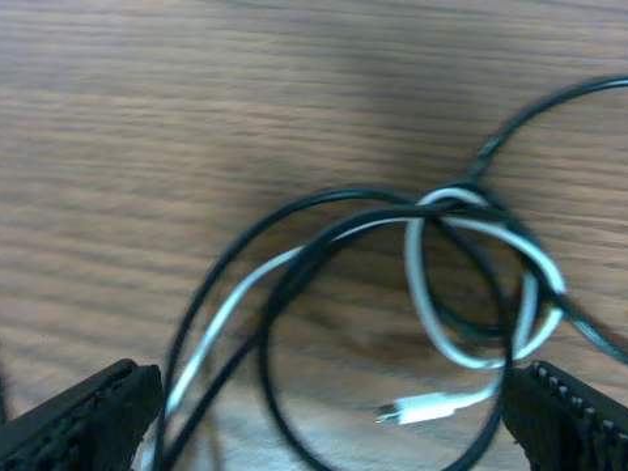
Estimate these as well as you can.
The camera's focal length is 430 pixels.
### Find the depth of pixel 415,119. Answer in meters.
0.182 m.

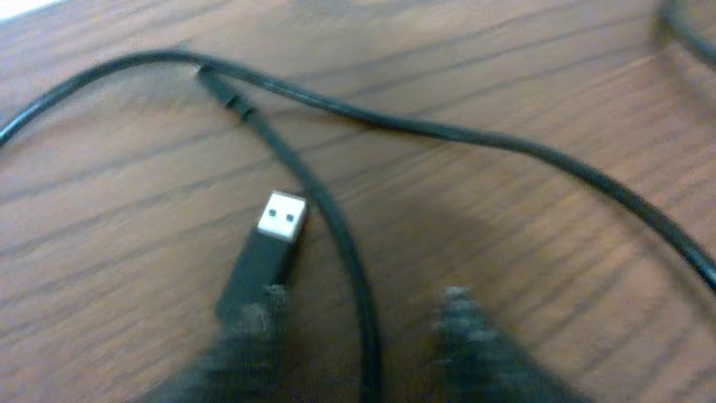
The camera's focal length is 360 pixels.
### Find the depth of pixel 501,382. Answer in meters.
0.061 m.

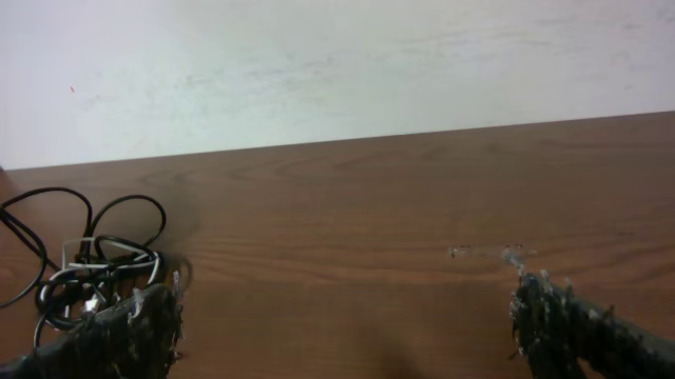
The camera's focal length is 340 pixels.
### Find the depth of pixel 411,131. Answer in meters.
0.604 m.

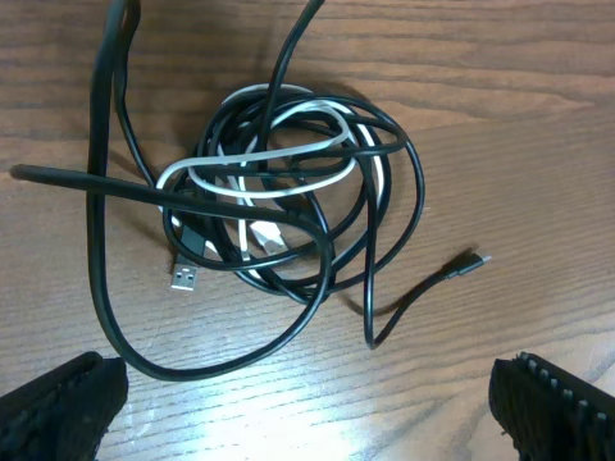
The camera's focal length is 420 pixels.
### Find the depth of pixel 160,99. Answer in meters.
0.229 m.

